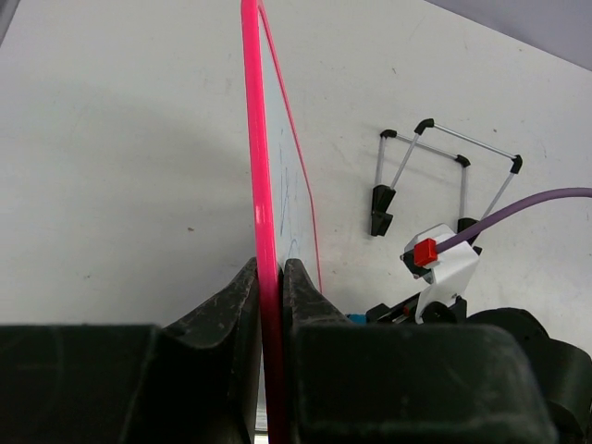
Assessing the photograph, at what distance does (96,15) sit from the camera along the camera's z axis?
45.5 cm

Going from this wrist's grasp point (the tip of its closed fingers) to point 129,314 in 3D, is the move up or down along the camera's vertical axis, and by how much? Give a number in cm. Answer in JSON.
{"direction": "down", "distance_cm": 8.0}

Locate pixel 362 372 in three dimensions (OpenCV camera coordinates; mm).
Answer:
(6, 13, 32)

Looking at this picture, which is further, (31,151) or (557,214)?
(557,214)

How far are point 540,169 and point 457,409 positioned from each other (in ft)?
2.437

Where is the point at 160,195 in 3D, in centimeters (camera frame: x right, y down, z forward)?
(-15.2, -3.5, 42.8)

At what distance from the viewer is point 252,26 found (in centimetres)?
12.9

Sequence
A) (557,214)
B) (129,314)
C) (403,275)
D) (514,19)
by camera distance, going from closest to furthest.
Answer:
1. (129,314)
2. (403,275)
3. (557,214)
4. (514,19)

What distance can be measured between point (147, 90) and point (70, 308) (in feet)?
0.893

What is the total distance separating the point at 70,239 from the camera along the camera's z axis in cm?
39.0

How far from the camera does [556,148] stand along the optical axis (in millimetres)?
653

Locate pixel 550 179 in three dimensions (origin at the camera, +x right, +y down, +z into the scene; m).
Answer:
(0.459, -0.080, 0.630)

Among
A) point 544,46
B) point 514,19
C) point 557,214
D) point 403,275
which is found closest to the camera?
point 403,275

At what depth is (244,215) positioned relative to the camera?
45.2 centimetres

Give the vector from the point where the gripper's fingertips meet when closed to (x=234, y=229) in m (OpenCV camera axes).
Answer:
(-0.061, -0.011, 0.295)

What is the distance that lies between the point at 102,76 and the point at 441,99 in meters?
0.507

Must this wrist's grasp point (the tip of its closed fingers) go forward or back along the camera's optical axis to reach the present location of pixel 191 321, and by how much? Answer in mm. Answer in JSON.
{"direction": "back", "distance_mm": 67}

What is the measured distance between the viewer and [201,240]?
0.430 metres

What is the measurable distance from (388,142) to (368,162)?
0.051 meters

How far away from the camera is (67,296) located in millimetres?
377

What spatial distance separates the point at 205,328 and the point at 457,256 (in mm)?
273

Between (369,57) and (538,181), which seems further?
(538,181)

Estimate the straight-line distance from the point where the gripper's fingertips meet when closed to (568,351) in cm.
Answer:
18.9

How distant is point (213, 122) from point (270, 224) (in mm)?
383

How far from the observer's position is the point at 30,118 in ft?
1.330

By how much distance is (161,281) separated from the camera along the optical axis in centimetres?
40.7
